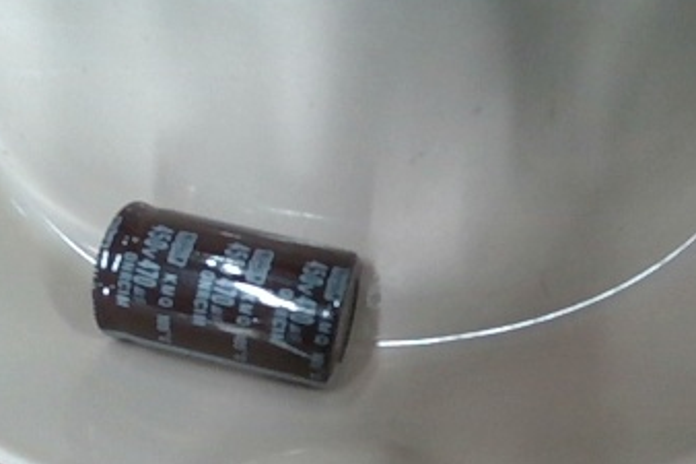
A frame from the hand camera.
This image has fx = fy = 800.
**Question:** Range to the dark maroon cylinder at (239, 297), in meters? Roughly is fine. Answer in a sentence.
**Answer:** In camera coordinates, the dark maroon cylinder at (239, 297) has a depth of 0.17 m.

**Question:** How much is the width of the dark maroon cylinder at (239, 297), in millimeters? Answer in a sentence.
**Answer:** The estimated width of the dark maroon cylinder at (239, 297) is 29 mm.

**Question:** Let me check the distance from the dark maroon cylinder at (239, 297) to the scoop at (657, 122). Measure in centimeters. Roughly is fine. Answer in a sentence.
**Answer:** Between the dark maroon cylinder at (239, 297) and the scoop at (657, 122), the distance is 10 cm.

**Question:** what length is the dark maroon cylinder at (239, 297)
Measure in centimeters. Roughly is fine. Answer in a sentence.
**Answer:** The physical length of the dark maroon cylinder at (239, 297) comes to roughly 6 cm.

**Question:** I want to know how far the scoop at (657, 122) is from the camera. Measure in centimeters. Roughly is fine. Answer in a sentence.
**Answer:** Measured from the camera, the scoop at (657, 122) is 17 cm away.

